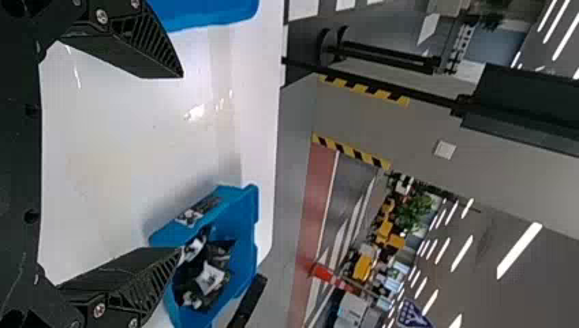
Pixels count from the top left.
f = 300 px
Looking at the surface at [283, 197] and the surface at [430, 90], the camera sits closer to the surface at [430, 90].
The distance from the camera to the surface at [348, 110] is two hundred sixty-one centimetres.
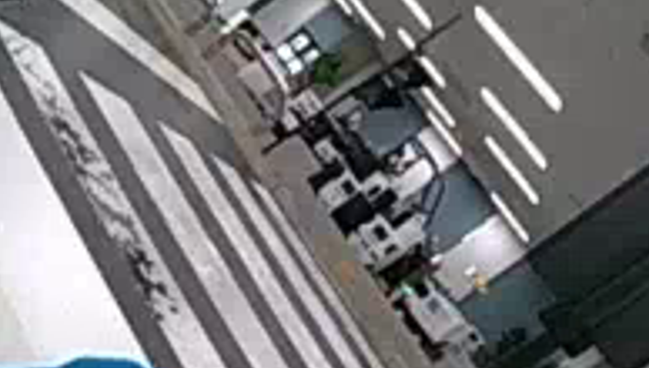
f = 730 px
Looking at the surface at [316, 102] and the surface at [38, 349], the camera sits closer to the surface at [38, 349].
The distance from the camera to the surface at [590, 35] is four hundred ninety-nine centimetres.
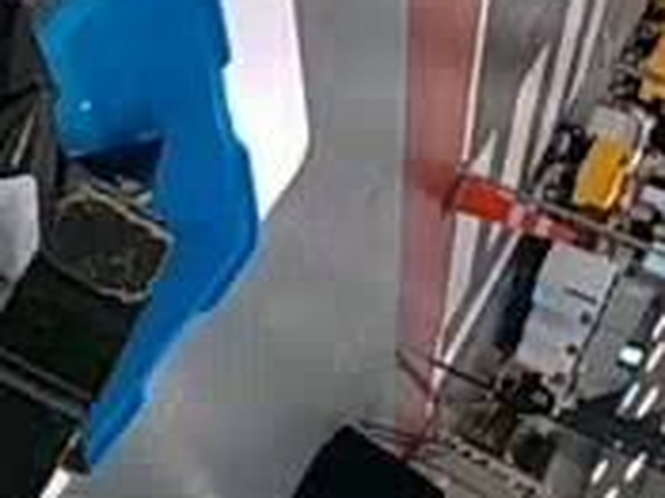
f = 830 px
Looking at the surface at [100, 96] and the surface at [514, 142], the camera sits closer to the surface at [100, 96].
The distance from the camera to the surface at [207, 359] is two hundred ninety-seven centimetres.
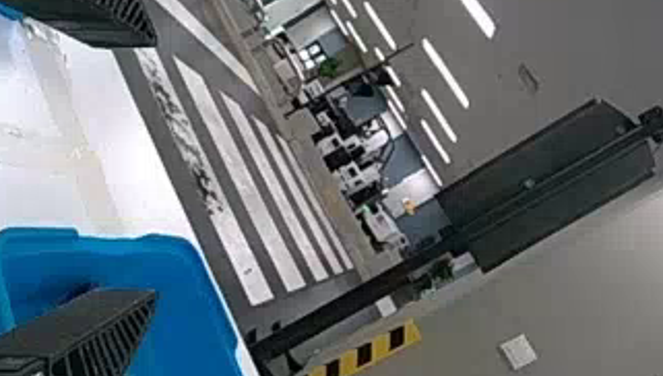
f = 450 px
Looking at the surface at [438, 131] and the surface at [19, 65], the camera sits closer to the surface at [19, 65].
The distance from the camera to the surface at [275, 7] is seven hundred twelve centimetres.
